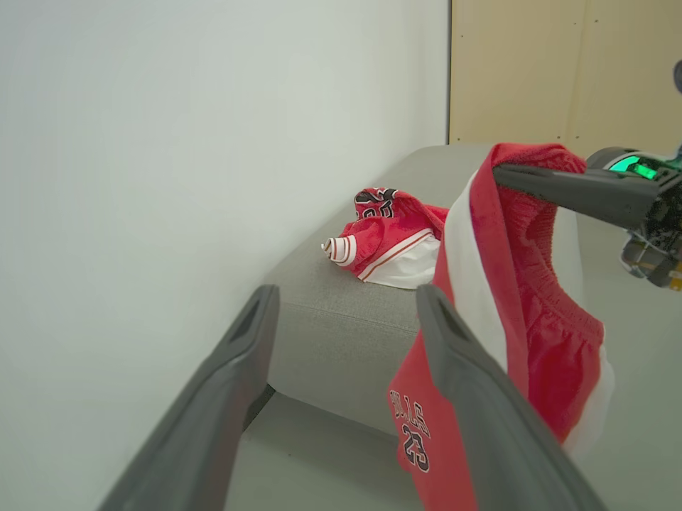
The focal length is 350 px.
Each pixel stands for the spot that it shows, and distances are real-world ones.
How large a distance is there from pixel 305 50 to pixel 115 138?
1.543ft

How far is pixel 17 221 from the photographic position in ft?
1.209

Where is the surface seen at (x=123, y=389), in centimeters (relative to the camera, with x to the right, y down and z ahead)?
(-31.1, 19.4, 50.6)

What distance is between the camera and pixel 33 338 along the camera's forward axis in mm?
397

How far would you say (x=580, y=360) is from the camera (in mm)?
219

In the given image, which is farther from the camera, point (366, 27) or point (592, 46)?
point (592, 46)

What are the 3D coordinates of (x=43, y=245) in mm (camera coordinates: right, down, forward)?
(-337, -12, 394)

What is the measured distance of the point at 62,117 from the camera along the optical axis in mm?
387

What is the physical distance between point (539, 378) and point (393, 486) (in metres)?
0.505

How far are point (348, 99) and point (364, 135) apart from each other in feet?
0.453

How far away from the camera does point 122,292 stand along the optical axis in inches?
19.00

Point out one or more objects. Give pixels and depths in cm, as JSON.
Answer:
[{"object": "wooden panel", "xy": [540, 71], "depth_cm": 146.4}]

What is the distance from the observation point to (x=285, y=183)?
2.460ft

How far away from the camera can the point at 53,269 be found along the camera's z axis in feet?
1.331

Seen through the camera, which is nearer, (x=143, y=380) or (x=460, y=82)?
(x=143, y=380)

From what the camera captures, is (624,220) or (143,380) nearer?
(624,220)

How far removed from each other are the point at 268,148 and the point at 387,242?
325mm

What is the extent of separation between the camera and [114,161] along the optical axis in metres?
0.446
